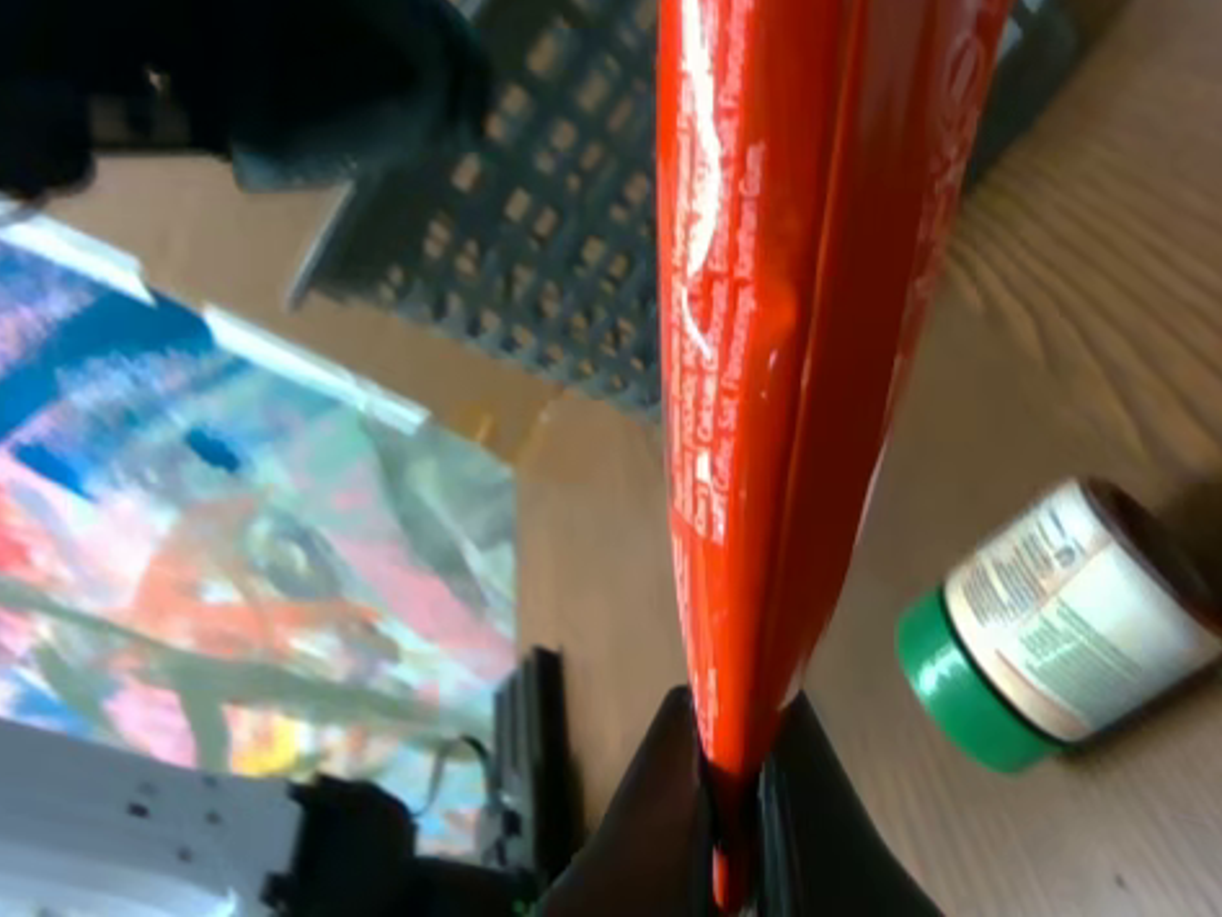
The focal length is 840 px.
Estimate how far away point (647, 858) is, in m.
0.059
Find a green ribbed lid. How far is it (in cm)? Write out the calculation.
Pixel: (967, 709)
Edges: (905, 616), (1022, 767)
Size in the image = √((1022 - 905)² + (767 - 616)²) = 191 px
True size ≈ 6.0 cm
Distance from the camera = focal length · true size / size in the image = 840 · 6.0 / 191 = 26.4 cm
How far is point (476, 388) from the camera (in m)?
0.909
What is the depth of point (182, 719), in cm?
107.6
